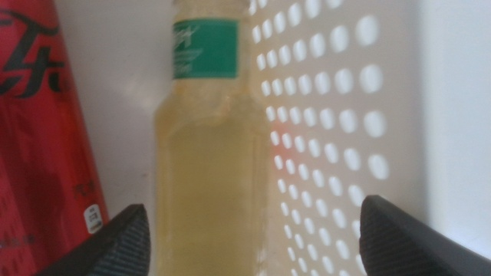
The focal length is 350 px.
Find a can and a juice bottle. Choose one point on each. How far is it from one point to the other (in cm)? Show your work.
Can: at (38, 138), depth ≈ 14.6 cm
Juice bottle: at (208, 154), depth ≈ 14.7 cm
Gap in the image plane ≈ 7.1 cm
Depth gap = 14.7 − 14.6 = 0.1 cm
Straight-line distance = √(gap in the image plane² + depth gap²) = √(7.1² + 0.1²) = 7.1 cm
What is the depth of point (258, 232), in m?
0.162
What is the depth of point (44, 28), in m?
0.150
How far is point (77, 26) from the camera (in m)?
0.178
